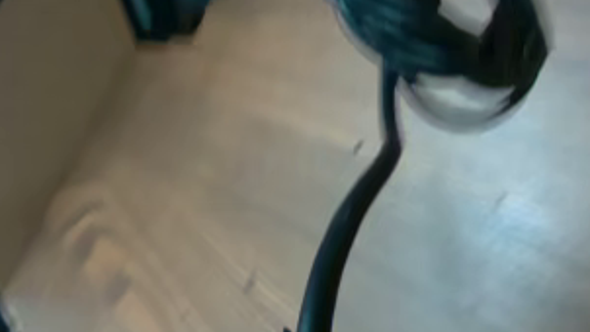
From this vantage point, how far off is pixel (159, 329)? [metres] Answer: roughly 0.652 metres
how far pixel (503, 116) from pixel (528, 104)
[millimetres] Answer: roughly 19 millimetres
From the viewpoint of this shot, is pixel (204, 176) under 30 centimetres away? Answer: no
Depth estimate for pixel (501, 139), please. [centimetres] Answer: roughly 44.2 centimetres
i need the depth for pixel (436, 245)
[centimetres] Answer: roughly 44.7 centimetres
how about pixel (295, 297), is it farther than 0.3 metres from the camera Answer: yes
